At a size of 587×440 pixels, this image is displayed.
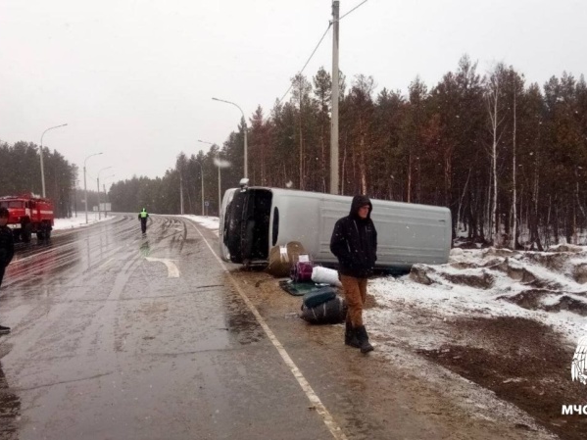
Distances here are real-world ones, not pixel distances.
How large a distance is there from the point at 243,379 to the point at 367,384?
1.27 metres

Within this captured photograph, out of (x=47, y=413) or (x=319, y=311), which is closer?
(x=47, y=413)

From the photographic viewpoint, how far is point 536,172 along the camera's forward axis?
3554 cm

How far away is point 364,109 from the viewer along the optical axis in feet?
132

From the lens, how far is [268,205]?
14.2 meters

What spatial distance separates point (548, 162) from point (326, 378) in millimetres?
35810

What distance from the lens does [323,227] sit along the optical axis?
13.4 meters

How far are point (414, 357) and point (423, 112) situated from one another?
35.8 meters

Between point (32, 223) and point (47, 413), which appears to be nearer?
point (47, 413)

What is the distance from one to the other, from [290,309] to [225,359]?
310 centimetres

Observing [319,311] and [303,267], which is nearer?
[319,311]

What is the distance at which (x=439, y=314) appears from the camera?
871 centimetres

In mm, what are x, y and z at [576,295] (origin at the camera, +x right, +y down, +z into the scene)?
(5328, 1419, 9523)

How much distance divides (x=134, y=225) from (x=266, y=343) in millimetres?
44074

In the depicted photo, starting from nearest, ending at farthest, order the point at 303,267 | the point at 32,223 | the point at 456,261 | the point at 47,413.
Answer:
the point at 47,413
the point at 303,267
the point at 456,261
the point at 32,223

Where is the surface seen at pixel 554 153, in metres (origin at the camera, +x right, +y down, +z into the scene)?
(18.67, -4.77, 36.26)

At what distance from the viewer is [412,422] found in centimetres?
418

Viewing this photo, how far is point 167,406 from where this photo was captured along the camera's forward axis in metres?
4.49

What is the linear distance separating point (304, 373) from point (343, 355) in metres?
0.86

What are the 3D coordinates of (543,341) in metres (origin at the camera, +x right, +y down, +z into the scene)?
(3.45, 1.68, 6.99)

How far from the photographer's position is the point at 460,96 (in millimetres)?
37713

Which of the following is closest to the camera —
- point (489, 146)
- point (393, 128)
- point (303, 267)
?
point (303, 267)

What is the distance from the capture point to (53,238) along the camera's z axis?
31029mm
